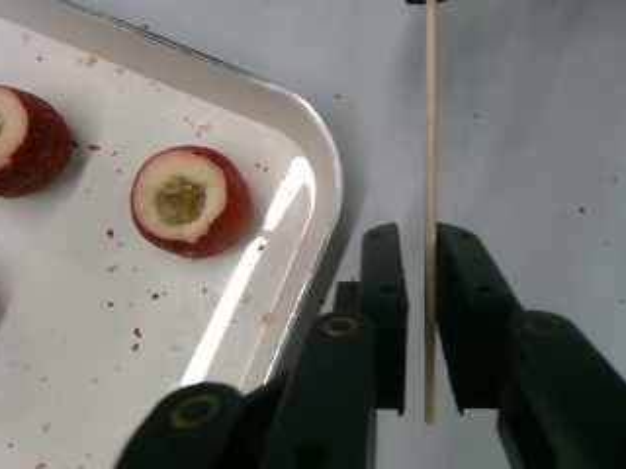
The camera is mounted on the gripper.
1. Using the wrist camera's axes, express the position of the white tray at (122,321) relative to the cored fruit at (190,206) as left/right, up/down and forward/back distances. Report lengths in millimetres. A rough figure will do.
27 mm to the left / 34 mm down / 14 mm forward.
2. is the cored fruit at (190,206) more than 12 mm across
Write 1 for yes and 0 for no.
1
